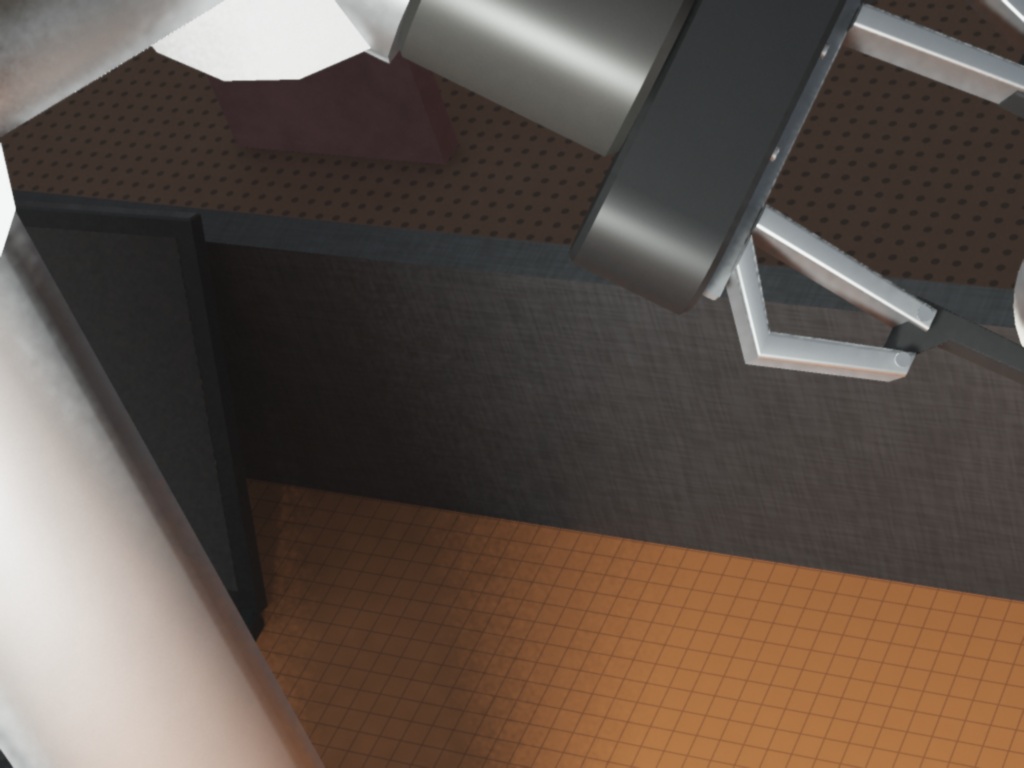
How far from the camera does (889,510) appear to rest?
1051 mm

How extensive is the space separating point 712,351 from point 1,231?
1.626 ft

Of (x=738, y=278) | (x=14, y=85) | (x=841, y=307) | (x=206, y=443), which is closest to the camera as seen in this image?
(x=14, y=85)

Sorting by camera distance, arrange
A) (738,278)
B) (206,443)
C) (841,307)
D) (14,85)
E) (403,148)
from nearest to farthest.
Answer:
(14,85), (738,278), (841,307), (206,443), (403,148)

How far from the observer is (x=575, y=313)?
1.04 m

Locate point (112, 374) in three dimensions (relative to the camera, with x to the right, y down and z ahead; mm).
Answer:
(-178, -4, 1135)

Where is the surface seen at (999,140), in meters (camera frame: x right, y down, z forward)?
(0.464, -0.232, 2.426)

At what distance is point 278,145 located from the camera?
106.87 inches

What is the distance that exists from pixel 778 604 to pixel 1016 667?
0.359 ft

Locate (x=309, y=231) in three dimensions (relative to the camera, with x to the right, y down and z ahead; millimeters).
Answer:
(-87, -66, 1098)

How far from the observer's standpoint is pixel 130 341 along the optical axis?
112.2 centimetres

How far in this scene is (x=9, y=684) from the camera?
681 mm

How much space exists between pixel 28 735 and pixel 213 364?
0.42 meters

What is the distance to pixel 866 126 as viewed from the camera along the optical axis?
2494 millimetres

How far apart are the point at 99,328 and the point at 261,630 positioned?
0.513 feet

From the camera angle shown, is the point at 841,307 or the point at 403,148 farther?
the point at 403,148

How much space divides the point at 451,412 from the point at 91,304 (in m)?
0.17

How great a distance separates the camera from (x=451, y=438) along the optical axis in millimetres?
1144

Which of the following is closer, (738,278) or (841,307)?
(738,278)

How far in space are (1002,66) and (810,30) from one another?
0.205 feet

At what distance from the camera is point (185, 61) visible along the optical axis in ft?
2.43

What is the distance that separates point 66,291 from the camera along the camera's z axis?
1.13 meters
